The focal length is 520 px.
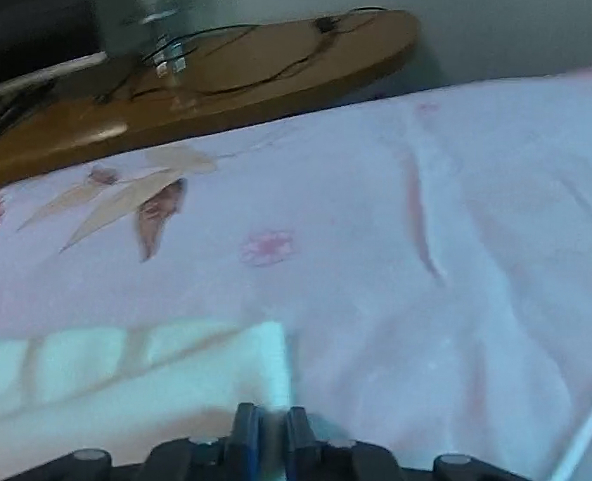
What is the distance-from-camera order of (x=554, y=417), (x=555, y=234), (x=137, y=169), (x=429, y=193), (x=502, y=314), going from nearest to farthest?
1. (x=554, y=417)
2. (x=502, y=314)
3. (x=555, y=234)
4. (x=429, y=193)
5. (x=137, y=169)

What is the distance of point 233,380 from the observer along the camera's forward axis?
0.559 ft

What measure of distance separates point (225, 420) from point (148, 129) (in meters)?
0.521

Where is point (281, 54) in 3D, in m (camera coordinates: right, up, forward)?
(-0.020, 0.285, 0.768)

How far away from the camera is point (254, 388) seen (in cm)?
16.6

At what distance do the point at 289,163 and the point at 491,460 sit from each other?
7.99 inches

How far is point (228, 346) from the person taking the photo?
0.183 metres

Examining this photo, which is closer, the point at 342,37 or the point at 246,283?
the point at 246,283

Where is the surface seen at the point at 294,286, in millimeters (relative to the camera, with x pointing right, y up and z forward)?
(-1, -19, 215)

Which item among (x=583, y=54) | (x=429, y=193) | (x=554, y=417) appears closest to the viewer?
(x=554, y=417)

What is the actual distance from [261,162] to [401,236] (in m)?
0.106

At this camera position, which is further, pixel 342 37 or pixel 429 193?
pixel 342 37

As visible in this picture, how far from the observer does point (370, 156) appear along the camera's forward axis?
0.294 meters

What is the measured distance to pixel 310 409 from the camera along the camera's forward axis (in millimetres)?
165

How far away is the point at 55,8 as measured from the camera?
0.655m

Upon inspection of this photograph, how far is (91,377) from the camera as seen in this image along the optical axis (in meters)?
0.178

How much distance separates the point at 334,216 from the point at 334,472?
0.541ft

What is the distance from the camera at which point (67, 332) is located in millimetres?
198

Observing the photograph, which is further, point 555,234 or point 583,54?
point 583,54

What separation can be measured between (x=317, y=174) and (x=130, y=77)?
2.039 feet

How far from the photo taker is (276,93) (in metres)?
0.638

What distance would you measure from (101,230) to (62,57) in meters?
0.563

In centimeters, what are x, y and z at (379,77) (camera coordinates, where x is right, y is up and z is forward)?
(11.8, 23.1, 70.9)
